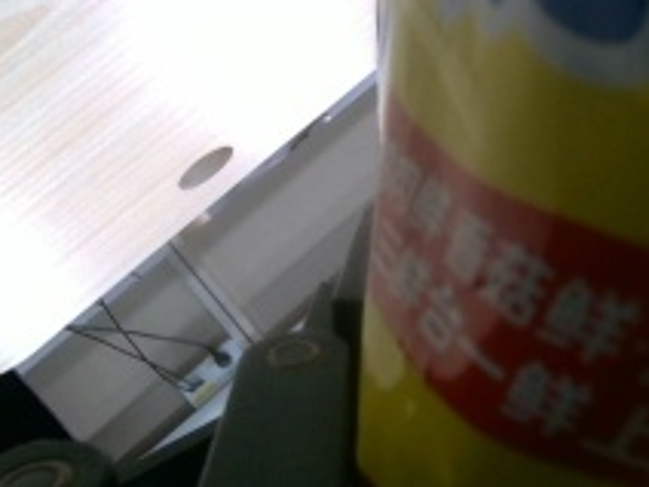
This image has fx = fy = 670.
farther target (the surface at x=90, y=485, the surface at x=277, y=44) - the surface at x=277, y=44
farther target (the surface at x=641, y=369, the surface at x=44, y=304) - the surface at x=44, y=304
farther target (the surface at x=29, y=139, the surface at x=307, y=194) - the surface at x=307, y=194
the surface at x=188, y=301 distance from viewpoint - 1345 mm
